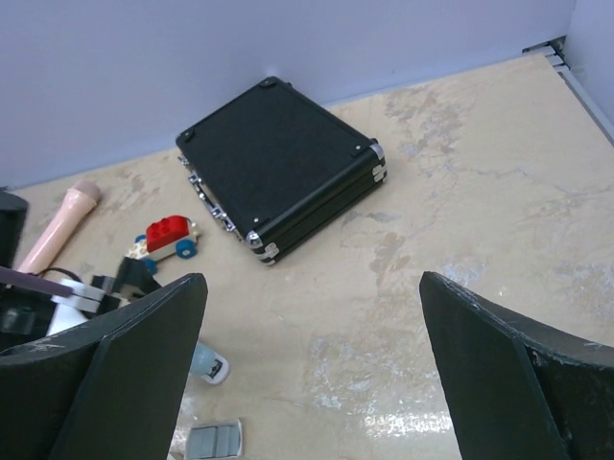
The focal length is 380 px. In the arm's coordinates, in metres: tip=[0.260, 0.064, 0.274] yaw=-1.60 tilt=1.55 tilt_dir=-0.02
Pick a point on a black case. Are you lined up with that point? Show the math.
Black case: pixel (278, 167)
Where the gripper would land if lowered vertically: (398, 423)
Gap right in the image ≈ -0.106 m
Gap up in the image ≈ 0.303 m
Image right, in the arm's axes = (cos(yaw), sin(yaw)) = (cos(-1.60), sin(-1.60)) = (-0.029, -1.000)
Image up, in the arm's axes = (-sin(yaw), cos(yaw)) = (1.000, -0.029)
Move = gap right · image right + gap up · image up = -0.106 · (-0.029, -1.000) + 0.303 · (1.000, -0.029) = (0.306, 0.097) m
New position = tip + move = (0.260, 0.064) + (0.306, 0.097) = (0.566, 0.161) m
Length of the move = √(0.306² + 0.097²) = 0.321 m
Lined up (within 0.02 m)? 0.321 ≥ 0.02, so no
